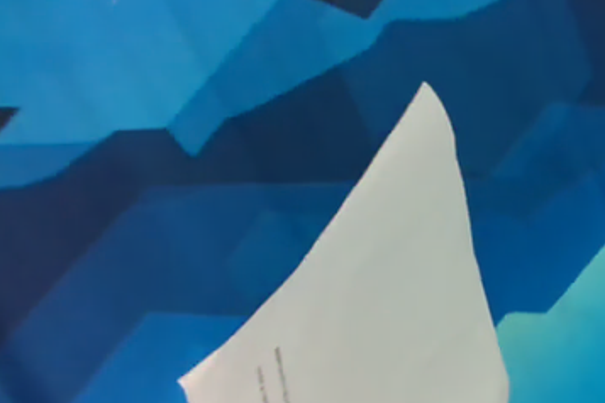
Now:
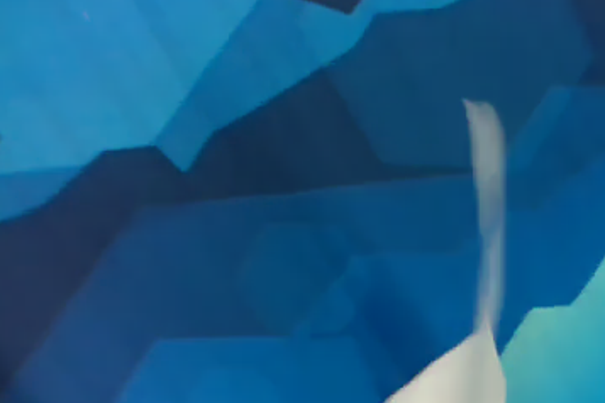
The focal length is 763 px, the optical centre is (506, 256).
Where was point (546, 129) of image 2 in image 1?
[541, 143]
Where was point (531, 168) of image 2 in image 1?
[523, 179]
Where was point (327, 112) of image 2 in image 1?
[334, 110]
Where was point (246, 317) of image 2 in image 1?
[239, 297]
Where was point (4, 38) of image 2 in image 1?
[29, 13]
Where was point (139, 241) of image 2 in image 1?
[144, 217]
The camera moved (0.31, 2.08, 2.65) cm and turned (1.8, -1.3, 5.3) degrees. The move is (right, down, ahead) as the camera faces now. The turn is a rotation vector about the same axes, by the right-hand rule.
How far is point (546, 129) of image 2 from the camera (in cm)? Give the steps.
Match in image 1: (541, 143)
Lens distortion: small
Corrected for the turn = (541, 143) rotated by (-1.8, 1.3, -5.3) degrees = (549, 164)
Shift in y = 164 − 129 = 35 px
Pixels from centre = 164 − 256 = -92 px
Depth = (focal length × move down − pixels from centre × move ahead) ÷ shift = (763 × 2.08 − (-92) × 2.65) ÷ 35 = (1587.04 − (-243.8)) ÷ 35 = 1830.84 ÷ 35 = 52.3 cm
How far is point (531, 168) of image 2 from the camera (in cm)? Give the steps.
Match in image 1: (523, 179)
Lens distortion: small
Corrected for the turn = (523, 179) rotated by (-1.8, 1.3, -5.3) degrees = (534, 201)
Shift in y = 201 − 168 = 33 px
Pixels from centre = 201 − 256 = -55 px
Depth = (focal length × move down − pixels from centre × move ahead) ÷ shift = (763 × 2.08 − (-55) × 2.65) ÷ 33 = (1587.04 − (-145.75)) ÷ 33 = 1732.79 ÷ 33 = 52.5 cm
